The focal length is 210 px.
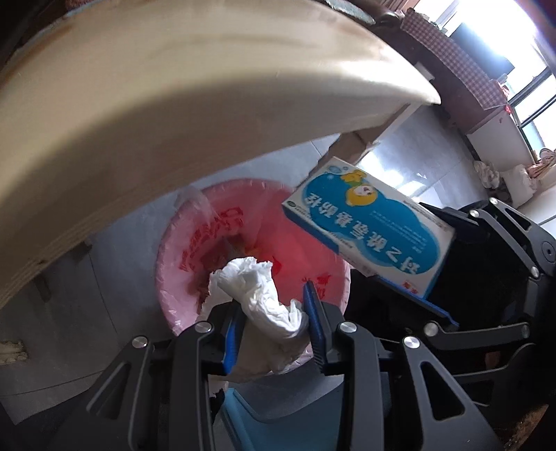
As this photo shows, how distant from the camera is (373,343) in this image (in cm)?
6.7

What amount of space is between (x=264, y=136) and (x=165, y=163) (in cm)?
7.5

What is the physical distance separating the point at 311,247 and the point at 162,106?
0.309m

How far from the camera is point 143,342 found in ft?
0.207

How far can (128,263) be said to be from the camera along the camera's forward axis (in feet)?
1.453

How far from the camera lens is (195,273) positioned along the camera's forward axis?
0.355 m

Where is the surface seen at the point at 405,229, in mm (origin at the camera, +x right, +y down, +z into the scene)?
(80, -3, 114)

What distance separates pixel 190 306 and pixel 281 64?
30.7 cm

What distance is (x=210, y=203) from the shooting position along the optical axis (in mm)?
280

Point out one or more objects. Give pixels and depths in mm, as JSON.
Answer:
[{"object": "pink-lined trash bin", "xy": [195, 250], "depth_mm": 341}, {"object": "crumpled white tissue", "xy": [255, 295], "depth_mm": 91}, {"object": "light wooden table", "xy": [174, 87], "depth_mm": 74}]

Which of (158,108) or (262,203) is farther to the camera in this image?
(262,203)

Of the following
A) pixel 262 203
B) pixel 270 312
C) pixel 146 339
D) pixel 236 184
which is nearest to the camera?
pixel 146 339

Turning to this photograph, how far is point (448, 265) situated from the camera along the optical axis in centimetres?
10.6

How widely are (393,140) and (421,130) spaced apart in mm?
535

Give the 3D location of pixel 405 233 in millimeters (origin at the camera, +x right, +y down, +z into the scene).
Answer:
(79, 0, 113)

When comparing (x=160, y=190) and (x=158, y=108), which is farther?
(x=160, y=190)

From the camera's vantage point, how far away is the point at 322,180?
0.487 feet

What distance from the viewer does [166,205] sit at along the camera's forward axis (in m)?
0.514
